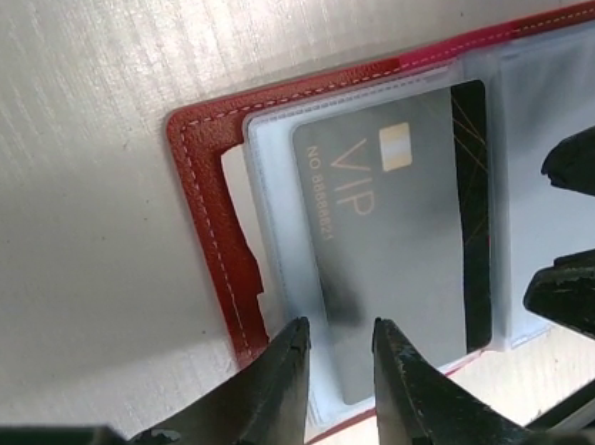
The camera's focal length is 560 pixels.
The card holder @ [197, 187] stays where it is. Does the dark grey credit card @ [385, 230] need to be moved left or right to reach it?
Left
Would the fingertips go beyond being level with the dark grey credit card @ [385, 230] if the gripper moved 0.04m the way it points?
Yes
